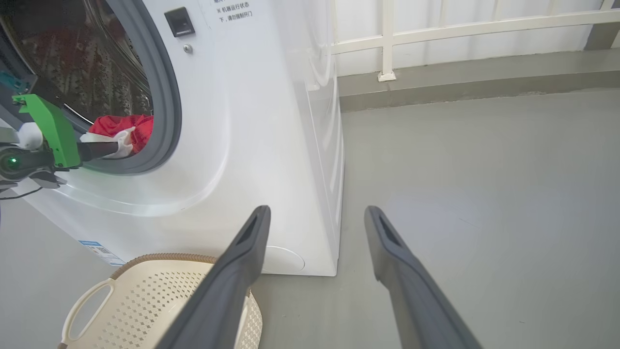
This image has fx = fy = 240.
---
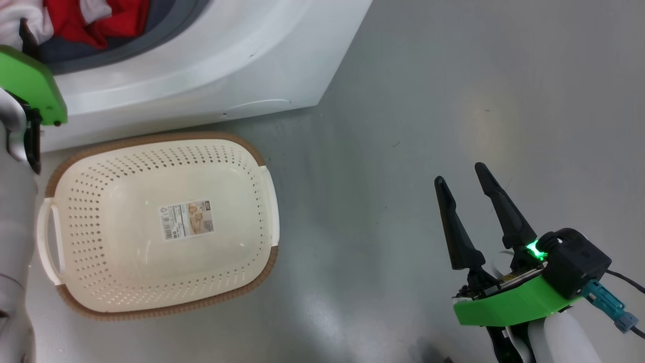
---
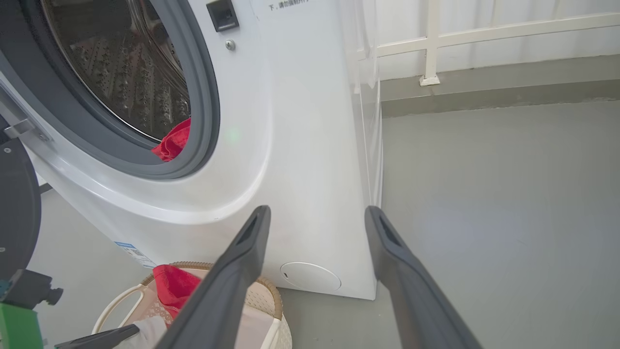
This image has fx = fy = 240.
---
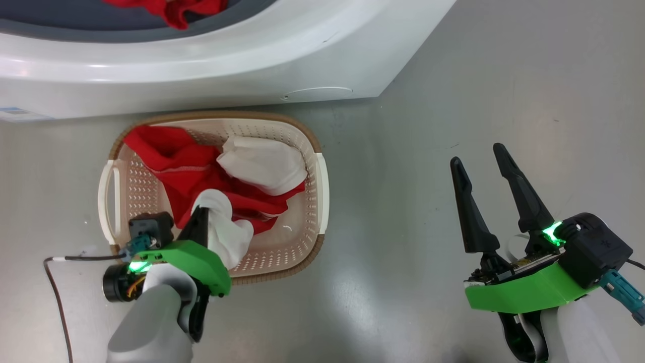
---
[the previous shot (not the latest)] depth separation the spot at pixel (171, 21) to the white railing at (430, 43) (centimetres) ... 53
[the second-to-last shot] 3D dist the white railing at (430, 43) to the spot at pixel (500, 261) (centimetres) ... 64
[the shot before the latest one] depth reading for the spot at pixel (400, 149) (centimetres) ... 69
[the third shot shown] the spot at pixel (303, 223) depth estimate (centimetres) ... 28
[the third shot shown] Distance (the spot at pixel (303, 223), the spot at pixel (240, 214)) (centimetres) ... 9
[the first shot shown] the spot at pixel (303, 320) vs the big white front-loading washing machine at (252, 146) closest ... big white front-loading washing machine at (252, 146)
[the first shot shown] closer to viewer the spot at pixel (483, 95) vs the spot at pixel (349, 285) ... spot at pixel (349, 285)
